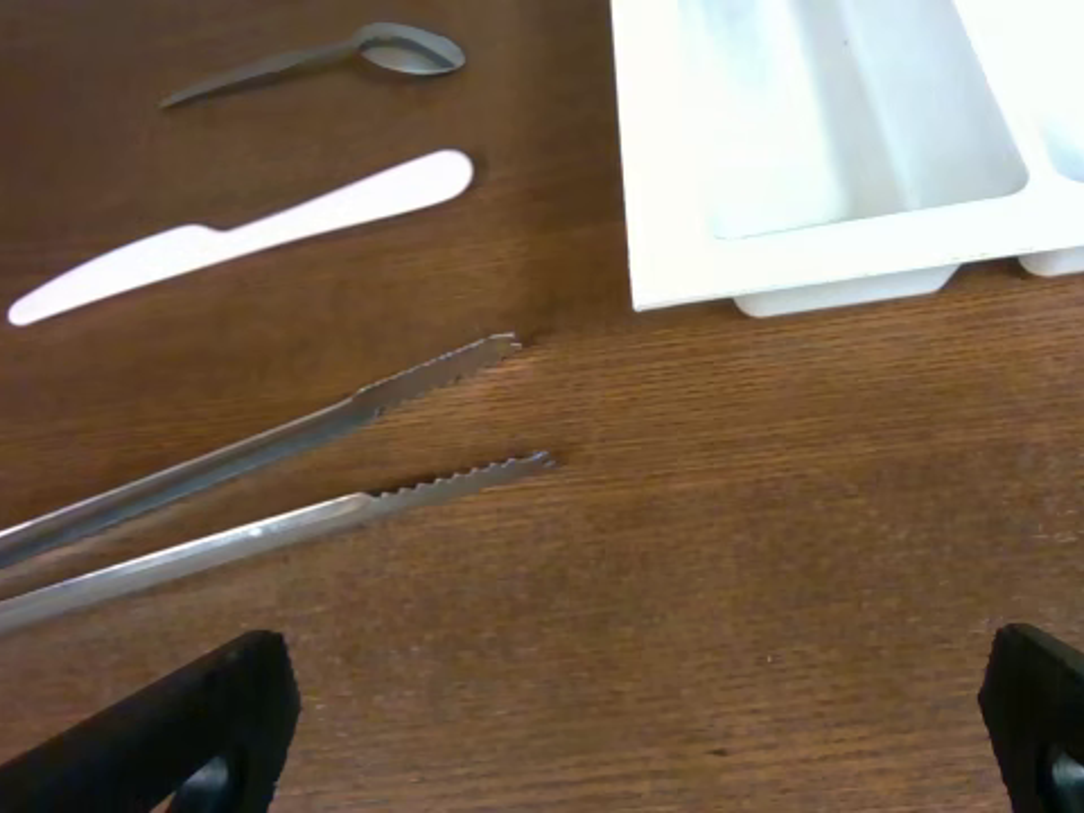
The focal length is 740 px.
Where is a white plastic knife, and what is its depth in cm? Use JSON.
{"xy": [418, 184], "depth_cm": 25.6}
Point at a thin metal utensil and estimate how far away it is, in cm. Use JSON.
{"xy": [353, 509], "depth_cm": 20.3}
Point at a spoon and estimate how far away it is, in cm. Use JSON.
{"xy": [412, 53], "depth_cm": 28.8}
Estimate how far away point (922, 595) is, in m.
0.17
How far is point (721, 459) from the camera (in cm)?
19.3
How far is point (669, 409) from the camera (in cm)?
20.2
